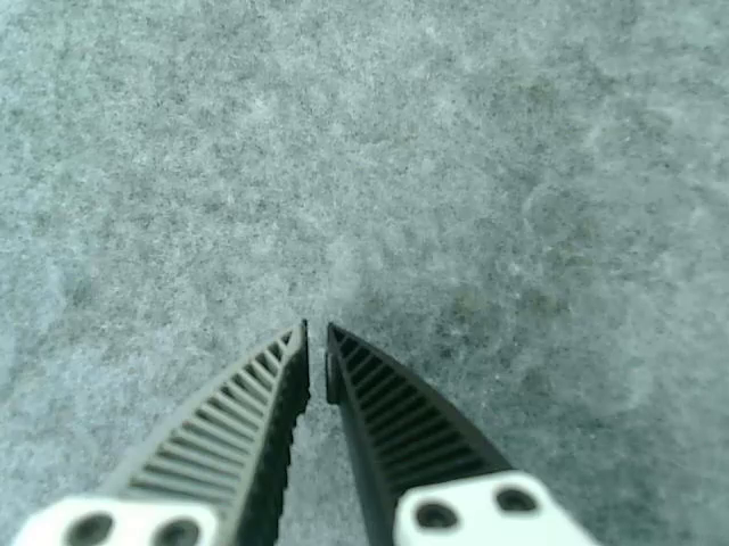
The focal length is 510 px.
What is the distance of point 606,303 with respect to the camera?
0.171m

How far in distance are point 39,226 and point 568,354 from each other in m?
0.191

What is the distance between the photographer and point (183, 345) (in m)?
0.180

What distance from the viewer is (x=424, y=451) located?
90 mm

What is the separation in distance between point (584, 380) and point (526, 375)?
18mm

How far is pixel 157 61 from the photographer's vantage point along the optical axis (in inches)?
7.62

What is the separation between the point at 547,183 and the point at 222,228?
0.384 feet

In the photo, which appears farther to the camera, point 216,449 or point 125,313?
point 125,313

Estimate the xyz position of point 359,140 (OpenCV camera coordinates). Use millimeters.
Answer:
(-1, -50, 188)

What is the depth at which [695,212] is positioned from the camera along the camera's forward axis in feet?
0.572

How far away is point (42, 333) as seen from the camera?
0.184 meters

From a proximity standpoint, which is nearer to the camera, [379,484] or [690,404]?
[379,484]

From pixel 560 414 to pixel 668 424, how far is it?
33mm

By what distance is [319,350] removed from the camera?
179 mm

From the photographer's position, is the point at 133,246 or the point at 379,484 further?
the point at 133,246

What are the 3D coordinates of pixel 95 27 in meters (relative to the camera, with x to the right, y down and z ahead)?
(-0.101, -0.094, 0.194)

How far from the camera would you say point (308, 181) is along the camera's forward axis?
0.187 m

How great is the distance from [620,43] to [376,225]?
4.34 inches

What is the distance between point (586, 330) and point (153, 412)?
5.80 inches

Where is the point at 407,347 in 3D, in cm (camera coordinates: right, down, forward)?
(1.5, 2.5, 17.6)

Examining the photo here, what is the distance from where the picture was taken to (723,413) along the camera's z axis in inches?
6.38
